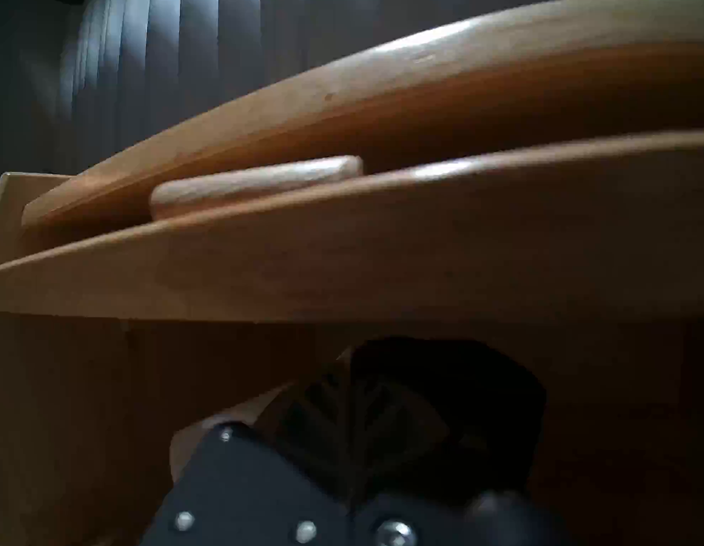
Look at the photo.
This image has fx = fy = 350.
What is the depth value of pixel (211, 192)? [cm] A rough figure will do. about 6 centimetres
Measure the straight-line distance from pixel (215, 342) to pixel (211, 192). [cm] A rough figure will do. about 24 centimetres
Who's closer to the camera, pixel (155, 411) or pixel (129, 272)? pixel (129, 272)
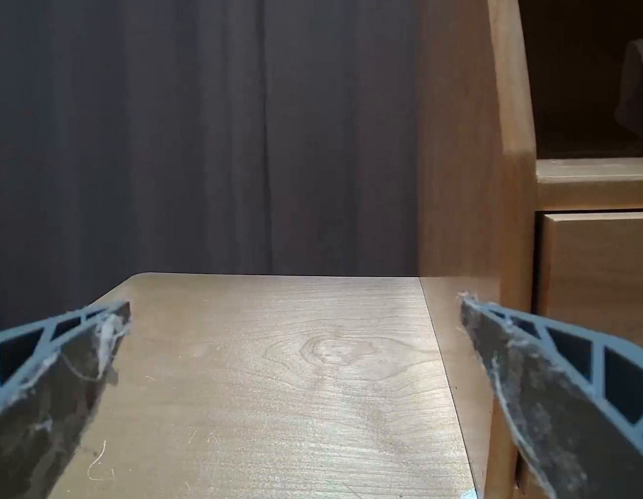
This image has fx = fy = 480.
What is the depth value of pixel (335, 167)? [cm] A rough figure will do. about 107 centimetres
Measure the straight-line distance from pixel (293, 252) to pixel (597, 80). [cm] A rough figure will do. about 76 centimetres
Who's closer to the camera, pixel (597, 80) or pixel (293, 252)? pixel (597, 80)
